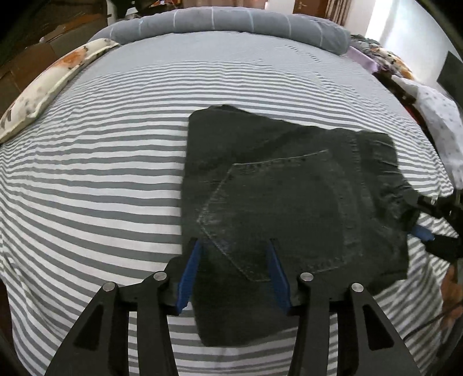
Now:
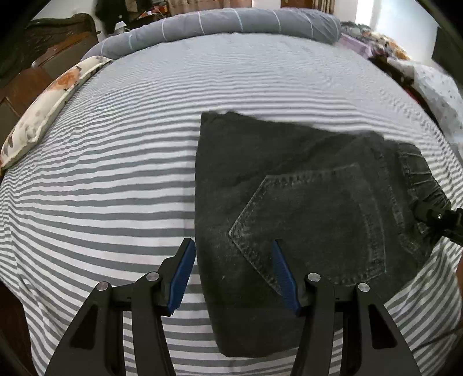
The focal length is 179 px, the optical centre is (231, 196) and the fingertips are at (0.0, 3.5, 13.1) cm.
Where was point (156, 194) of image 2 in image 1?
[154, 180]
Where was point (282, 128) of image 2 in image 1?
[275, 123]
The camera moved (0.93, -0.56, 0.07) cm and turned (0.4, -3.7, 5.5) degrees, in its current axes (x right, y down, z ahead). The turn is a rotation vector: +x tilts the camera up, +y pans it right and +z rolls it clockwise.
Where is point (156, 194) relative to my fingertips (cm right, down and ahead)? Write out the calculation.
Match in image 1: (154, 180)
Lens distortion: small
Corrected for the turn = (154, 180) rotated by (-0.4, 3.7, -5.5) degrees = (166, 188)
Shift in x = 166 - 156 = 10 px
Pixels from centre = 166 - 231 = -65 px
Depth = (focal length * move right - pixels from centre * move ahead) / shift = (179 * 0.93 - (-65) * 0.07) / 10 = (166.47 - (-4.55)) / 10 = 171.02 / 10 = 17.1 cm
Right of the camera ~ -7.7 cm
Down from the camera ~ -0.2 cm
From the fingertips = (right, down, depth) - fingertips = (-7.7, -0.2, 17.1) - (0.0, 3.5, 13.1) = (-7.7, -3.7, 4.0) cm
Between the fingers? no
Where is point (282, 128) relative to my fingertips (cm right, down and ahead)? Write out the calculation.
Match in image 1: (275, 123)
Lens distortion: small
Corrected for the turn = (275, 123) rotated by (-0.4, 3.7, -5.5) degrees = (280, 119)
Shift in y = 119 - 128 = -9 px, too small to triangulate
Estimated depth ~ 20.2 cm
Right of the camera ~ 6.2 cm
Down from the camera ~ -8.3 cm
From the fingertips = (right, down, depth) - fingertips = (6.2, -8.3, 20.2) - (0.0, 3.5, 13.1) = (6.2, -11.8, 7.1) cm
Between the fingers? no
